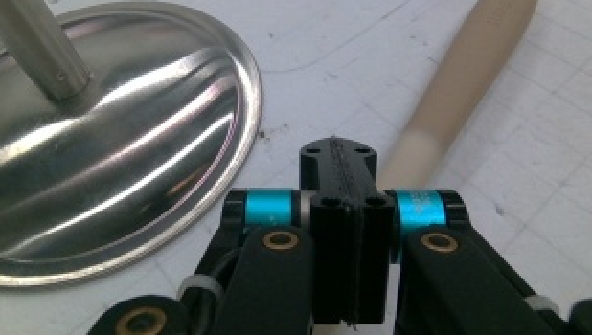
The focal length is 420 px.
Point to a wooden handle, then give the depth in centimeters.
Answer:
[462,69], 15.5 centimeters

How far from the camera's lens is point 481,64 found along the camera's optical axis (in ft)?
0.519

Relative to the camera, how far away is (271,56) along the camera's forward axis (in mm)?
188

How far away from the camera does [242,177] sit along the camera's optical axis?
0.155 meters

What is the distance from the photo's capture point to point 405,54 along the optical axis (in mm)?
183

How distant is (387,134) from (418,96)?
0.079 ft

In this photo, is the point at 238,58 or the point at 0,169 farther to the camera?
the point at 238,58

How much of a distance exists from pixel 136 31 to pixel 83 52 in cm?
2.6

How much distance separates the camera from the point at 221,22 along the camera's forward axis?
0.203m

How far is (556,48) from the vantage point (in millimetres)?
179

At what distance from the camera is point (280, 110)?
171mm

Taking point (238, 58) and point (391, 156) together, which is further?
point (238, 58)

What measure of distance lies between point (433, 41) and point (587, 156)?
0.077 meters

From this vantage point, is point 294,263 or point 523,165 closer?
point 294,263

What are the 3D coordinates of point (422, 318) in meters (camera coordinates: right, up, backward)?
(0.018, -0.022, -0.061)

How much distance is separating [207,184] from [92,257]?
0.146 ft

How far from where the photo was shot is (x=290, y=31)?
0.196 meters

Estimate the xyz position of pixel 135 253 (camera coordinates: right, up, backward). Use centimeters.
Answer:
(-5.4, -2.9, -13.9)
